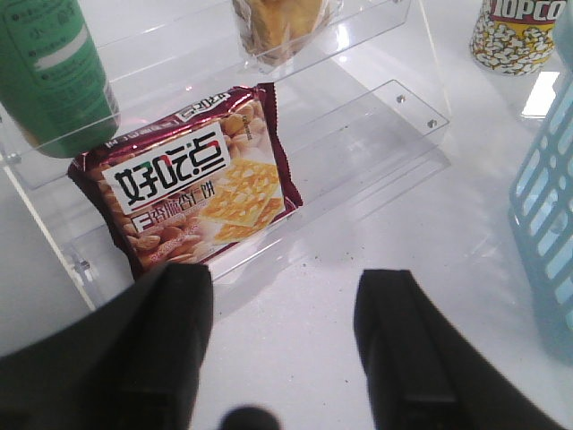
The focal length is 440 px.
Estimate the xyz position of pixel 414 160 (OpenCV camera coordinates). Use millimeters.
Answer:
(128, -34, 440)

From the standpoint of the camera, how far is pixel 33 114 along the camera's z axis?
27.0cm

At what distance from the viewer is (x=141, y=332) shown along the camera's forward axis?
8.9cm

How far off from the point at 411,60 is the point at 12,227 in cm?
46.0

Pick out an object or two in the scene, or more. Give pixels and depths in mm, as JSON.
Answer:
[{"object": "maroon biscuit packet", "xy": [198, 179], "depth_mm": 303}, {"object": "popcorn cup", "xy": [515, 37], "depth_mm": 476}, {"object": "green bottle", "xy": [54, 73], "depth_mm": 254}]

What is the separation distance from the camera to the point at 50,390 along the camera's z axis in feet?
0.21

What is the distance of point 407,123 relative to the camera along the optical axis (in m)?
0.47

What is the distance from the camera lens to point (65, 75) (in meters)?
0.26

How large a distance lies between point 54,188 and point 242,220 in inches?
7.82

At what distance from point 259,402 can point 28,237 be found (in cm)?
24.5

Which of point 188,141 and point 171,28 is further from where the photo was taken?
point 171,28

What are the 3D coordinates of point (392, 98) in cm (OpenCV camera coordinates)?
(11.8, -10.8, 49.4)

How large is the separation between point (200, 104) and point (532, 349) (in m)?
0.30

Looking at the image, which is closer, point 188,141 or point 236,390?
point 188,141

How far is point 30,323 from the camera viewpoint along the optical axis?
34.1 centimetres

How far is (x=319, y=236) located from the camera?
38.7cm

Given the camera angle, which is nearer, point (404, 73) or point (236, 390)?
point (236, 390)

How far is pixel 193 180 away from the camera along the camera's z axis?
0.30m
